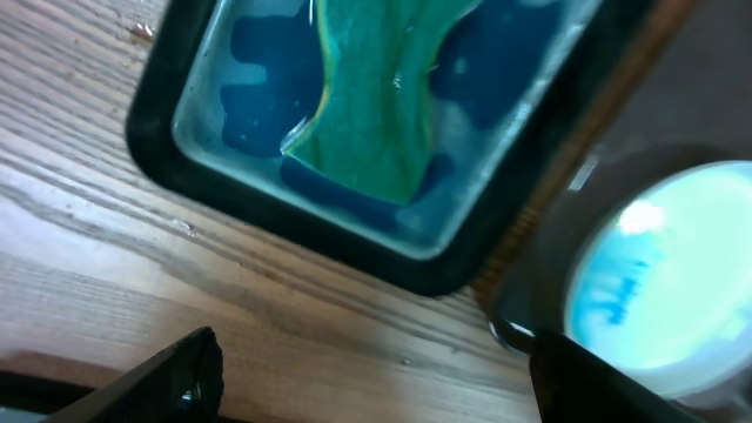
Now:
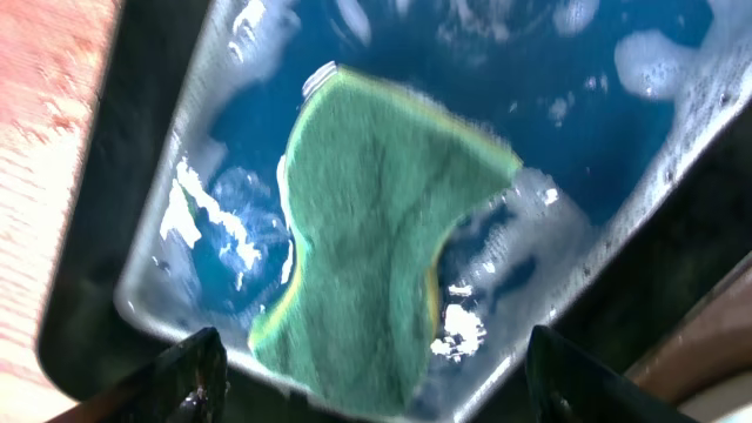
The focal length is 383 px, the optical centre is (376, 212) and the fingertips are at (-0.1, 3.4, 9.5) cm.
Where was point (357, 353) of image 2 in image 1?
[377, 138]
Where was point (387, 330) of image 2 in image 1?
[397, 125]
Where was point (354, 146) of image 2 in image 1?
out of view
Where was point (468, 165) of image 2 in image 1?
out of view
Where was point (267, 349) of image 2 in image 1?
[304, 146]
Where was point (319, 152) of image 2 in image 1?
out of view
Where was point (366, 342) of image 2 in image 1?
[384, 127]
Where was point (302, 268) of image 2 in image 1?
[331, 74]
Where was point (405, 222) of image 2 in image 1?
[410, 27]
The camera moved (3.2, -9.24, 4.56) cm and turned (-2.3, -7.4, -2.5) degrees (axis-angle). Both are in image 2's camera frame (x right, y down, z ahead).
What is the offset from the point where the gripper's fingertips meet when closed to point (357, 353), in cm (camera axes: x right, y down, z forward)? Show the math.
In image 1: (377, 138)
Lens distortion: small
With the camera's turn undone = (377, 138) rotated by (2.3, 7.4, 2.5) degrees = (431, 122)
Shift in y = 122 - 353 = -231 px
Pixels from centre = 122 - 212 = -90 px
Depth = (focal length × move down - pixels from centre × move ahead) / shift = (383 × (-9.24) - (-90) × 4.56) / (-231) = (-3538.92 - (-410.4)) / (-231) = -3128.52 / (-231) = 13.5 cm
Right of the camera = (x - centre x) × depth / focal length = (357 - 376) × 13.5 / 383 = -0.7 cm
Down from the camera = (y - centre y) × depth / focal length = (353 - 212) × 13.5 / 383 = 5.0 cm
Offset = (right, down, depth) - fingertips = (-0.7, 5.0, 13.5) - (-0.1, 3.4, 9.5) = (-0.6, 1.6, 4.0) cm
Is that point where the fingertips would close? no
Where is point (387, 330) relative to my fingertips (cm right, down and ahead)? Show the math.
In image 1: (397, 125)
Lens distortion: small
With the camera's turn undone = (397, 125) rotated by (2.3, 7.4, 2.5) degrees = (452, 109)
Shift in y = 109 - 330 = -221 px
Pixels from centre = 109 - 212 = -103 px
Depth = (focal length × move down - pixels from centre × move ahead) / shift = (383 × (-9.24) - (-103) × 4.56) / (-221) = (-3538.92 - (-469.68)) / (-221) = -3069.24 / (-221) = 13.9 cm
Right of the camera = (x - centre x) × depth / focal length = (387 - 376) × 13.9 / 383 = 0.4 cm
Down from the camera = (y - centre y) × depth / focal length = (330 - 212) × 13.9 / 383 = 4.3 cm
Offset = (right, down, depth) - fingertips = (0.4, 4.3, 13.9) - (-0.1, 3.4, 9.5) = (0.5, 0.9, 4.4) cm
Is that point where the fingertips would close? no
